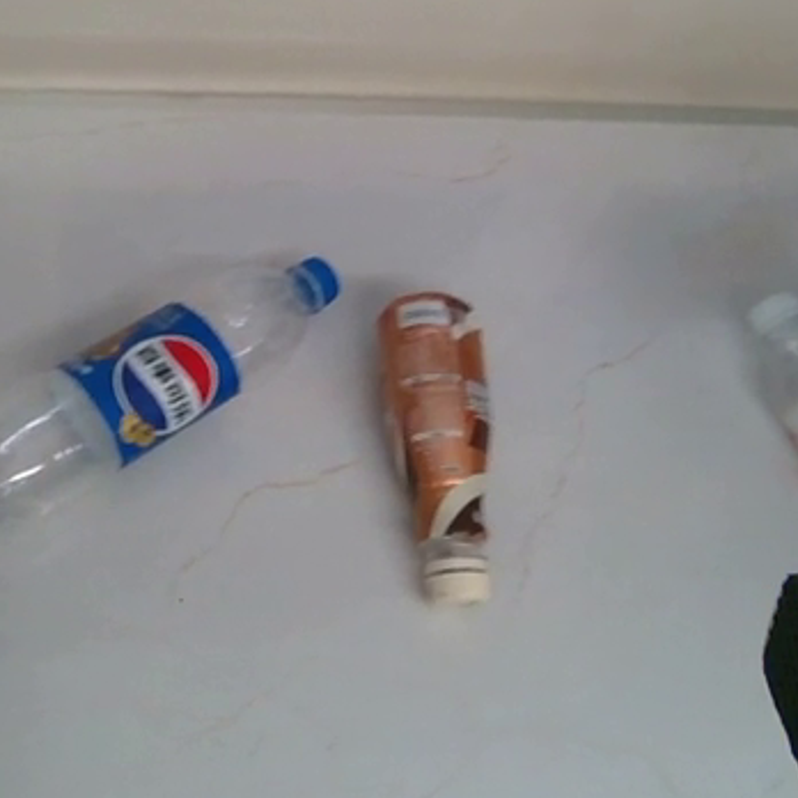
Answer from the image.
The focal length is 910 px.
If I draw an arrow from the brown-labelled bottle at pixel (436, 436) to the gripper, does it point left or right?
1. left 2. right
1
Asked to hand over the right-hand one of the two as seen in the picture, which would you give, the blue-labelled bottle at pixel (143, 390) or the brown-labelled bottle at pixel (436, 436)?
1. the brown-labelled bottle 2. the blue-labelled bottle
1
